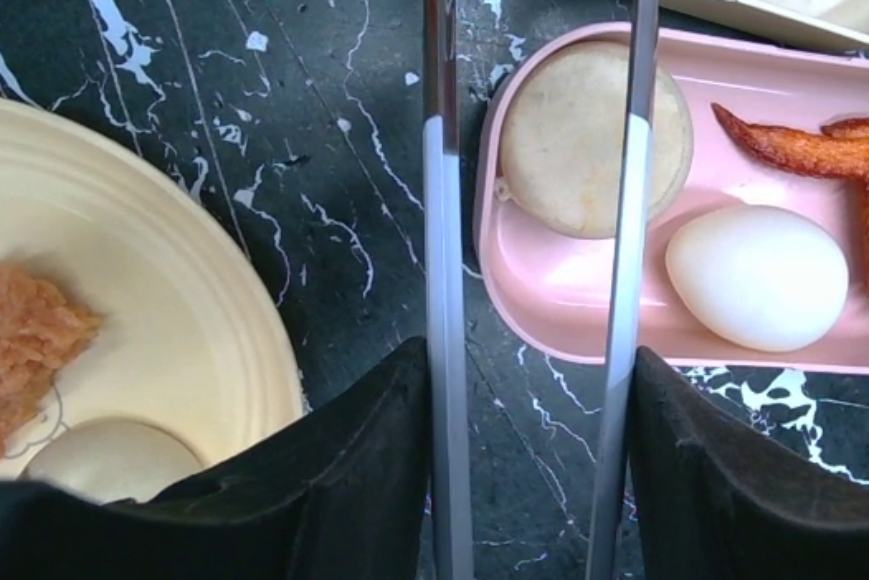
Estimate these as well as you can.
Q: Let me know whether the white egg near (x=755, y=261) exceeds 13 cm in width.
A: No
